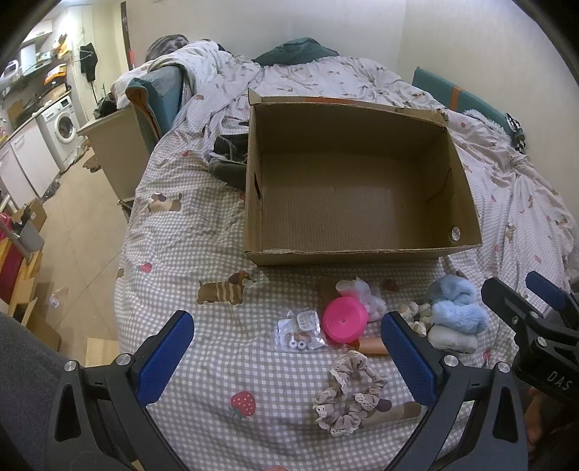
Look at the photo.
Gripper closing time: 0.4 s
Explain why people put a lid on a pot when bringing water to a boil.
A lid traps heat and steam, so the water boils sooner and less energy is wasted.
how far is the pink round lid seen at (343, 319) from the point seen at (361, 292) in real life
Reply in plain English.
The distance from the point seen at (361, 292) to the pink round lid seen at (343, 319) is 1.4 inches.
How far back from the lens is the point seen at (361, 292)? Reply in plain English.
From where the picture was taken, the point seen at (361, 292) is about 8.5 inches away.
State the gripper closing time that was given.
The gripper closing time is 0.4 s.
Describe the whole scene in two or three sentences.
A large open brown box sits on a table covered with a pale, finely patterned cloth, with a group of small items in front of it, including a round pink object and a looped brown and white fabric item. Black gripper parts reach in from the lower edges of the view. Behind the table are chairs with cloths or clothing on them, and a washing machine is visible in another area at the left.
For the pink round lid seen at (343, 319) and point (127, 196), which is farther from the camera? Reply in plain English.
Between the pink round lid seen at (343, 319) and point (127, 196), the object deeper in the scene is point (127, 196).
Find the distance between point (390, 109) and the camera. Reply in plain English.
The z-distance from the camera to point (390, 109) is 14.5 inches.
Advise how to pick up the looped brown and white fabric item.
Pinch one fabric loop gently and lift.
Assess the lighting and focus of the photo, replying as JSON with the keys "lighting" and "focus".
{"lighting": "bright and even", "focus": "mostly sharp"}
